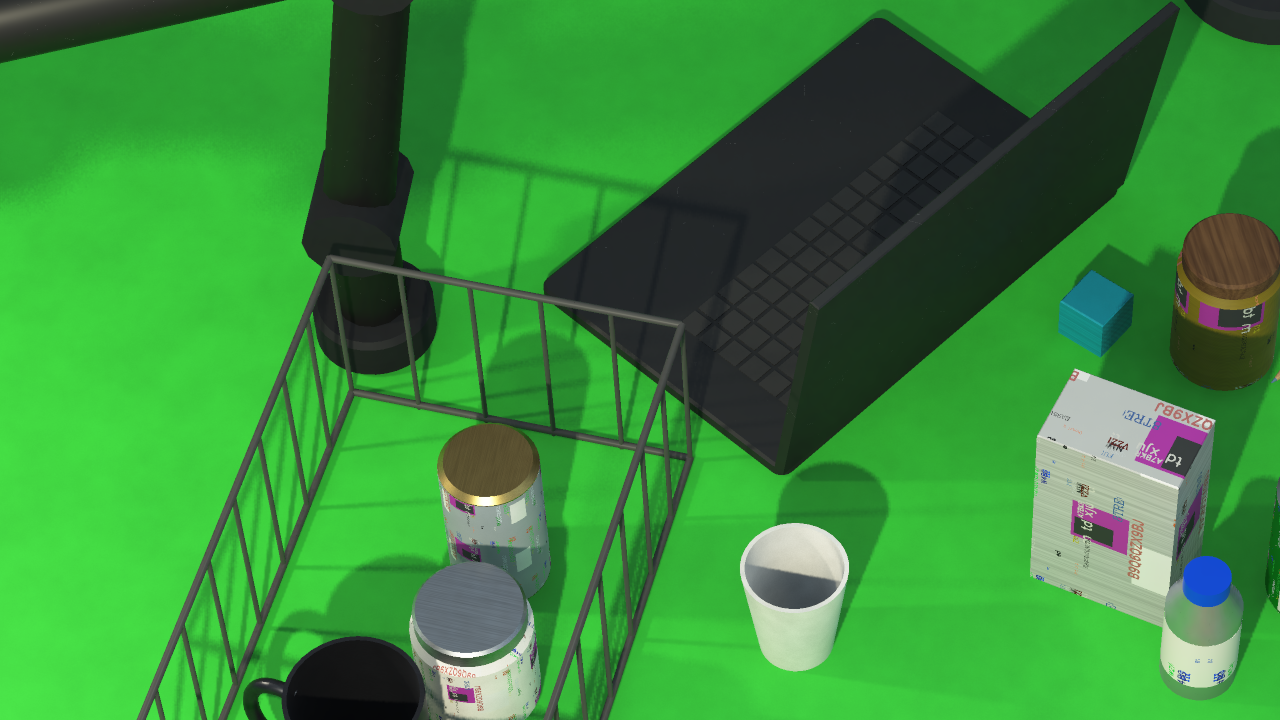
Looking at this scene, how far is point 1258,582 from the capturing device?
107.75 inches

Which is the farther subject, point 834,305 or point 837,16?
point 837,16

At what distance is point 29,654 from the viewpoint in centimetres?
274.6

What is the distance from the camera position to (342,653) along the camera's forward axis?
2619 mm

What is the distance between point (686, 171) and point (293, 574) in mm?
422

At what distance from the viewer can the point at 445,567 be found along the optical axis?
8.717 ft

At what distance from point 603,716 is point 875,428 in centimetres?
29.3

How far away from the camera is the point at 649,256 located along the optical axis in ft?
9.55

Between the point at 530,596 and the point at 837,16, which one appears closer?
the point at 530,596

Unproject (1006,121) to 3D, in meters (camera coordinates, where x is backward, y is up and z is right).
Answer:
(-2.973, 0.170, 0.261)

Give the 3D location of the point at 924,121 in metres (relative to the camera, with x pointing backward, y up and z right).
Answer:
(-2.976, 0.170, 0.202)

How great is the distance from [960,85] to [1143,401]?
43.2 centimetres

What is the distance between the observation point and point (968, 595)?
274.1 cm

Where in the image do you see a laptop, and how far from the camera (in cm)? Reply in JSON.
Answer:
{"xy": [835, 205], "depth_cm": 293.3}

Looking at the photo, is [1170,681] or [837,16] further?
[837,16]

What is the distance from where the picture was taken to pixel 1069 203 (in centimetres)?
287.0

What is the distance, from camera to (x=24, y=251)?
2.96m

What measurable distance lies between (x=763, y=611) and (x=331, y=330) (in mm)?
396
